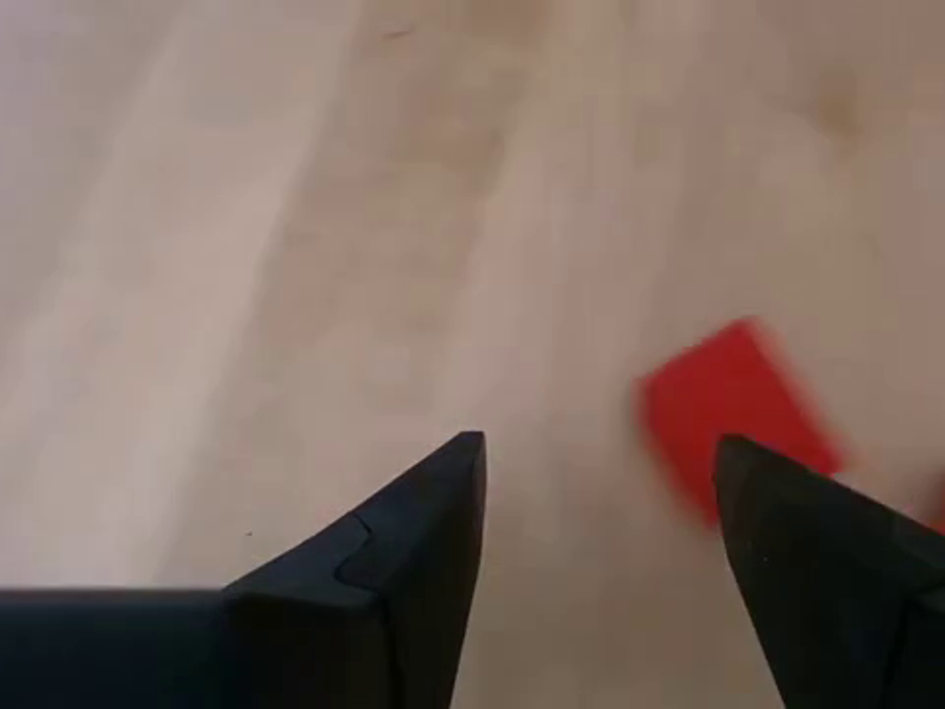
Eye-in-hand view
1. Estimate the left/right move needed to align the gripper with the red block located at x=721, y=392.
0.028 m right
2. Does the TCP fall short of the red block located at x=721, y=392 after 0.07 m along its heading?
No
